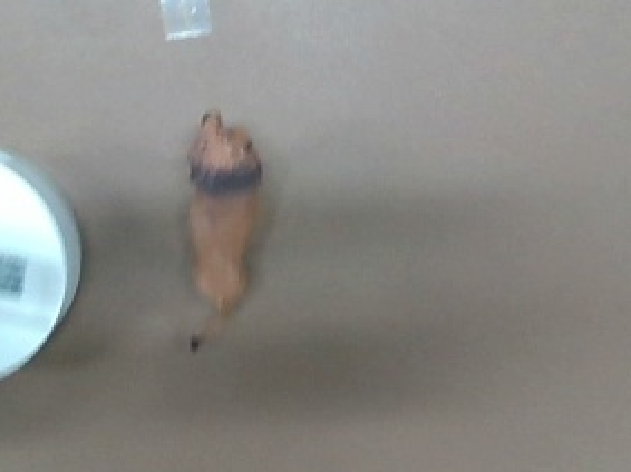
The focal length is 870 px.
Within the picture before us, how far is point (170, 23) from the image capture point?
432mm

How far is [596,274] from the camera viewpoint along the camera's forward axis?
0.47 m

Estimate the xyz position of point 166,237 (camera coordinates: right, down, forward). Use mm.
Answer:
(-79, 0, 453)

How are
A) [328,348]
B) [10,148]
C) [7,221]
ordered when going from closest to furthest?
1. [7,221]
2. [10,148]
3. [328,348]

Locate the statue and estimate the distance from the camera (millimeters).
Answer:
(226, 214), 398 millimeters

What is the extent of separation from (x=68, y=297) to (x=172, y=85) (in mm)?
120

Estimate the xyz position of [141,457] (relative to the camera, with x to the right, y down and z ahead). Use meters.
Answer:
(-0.096, 0.122, 0.474)

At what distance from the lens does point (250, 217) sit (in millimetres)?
411

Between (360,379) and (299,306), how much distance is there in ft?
0.17

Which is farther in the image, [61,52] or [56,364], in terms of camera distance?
[56,364]

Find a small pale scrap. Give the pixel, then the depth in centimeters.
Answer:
(183, 7), 43.1 centimeters

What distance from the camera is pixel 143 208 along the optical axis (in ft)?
1.47

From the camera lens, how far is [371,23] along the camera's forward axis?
1.443ft

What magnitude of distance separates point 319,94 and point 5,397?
23.4 cm

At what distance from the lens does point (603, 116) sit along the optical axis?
45.8 cm

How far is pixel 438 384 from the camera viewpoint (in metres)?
0.48

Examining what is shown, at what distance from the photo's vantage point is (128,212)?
0.45 metres

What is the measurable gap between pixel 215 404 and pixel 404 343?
0.11 metres

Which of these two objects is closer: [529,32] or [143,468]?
[529,32]
